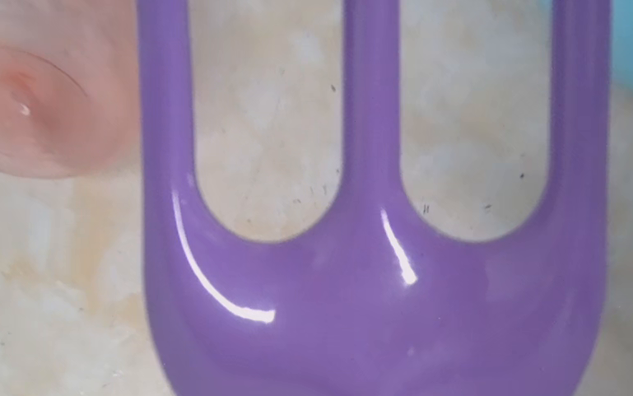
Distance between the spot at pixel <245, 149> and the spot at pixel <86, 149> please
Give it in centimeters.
6.3 centimeters
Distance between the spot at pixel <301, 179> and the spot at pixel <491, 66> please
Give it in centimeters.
9.4 centimeters
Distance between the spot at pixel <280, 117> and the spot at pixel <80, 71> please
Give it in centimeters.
8.2 centimeters
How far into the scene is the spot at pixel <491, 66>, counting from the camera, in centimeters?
24.6 centimeters
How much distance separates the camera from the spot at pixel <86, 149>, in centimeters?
22.9 centimeters
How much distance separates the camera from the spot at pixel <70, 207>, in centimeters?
26.0 centimeters
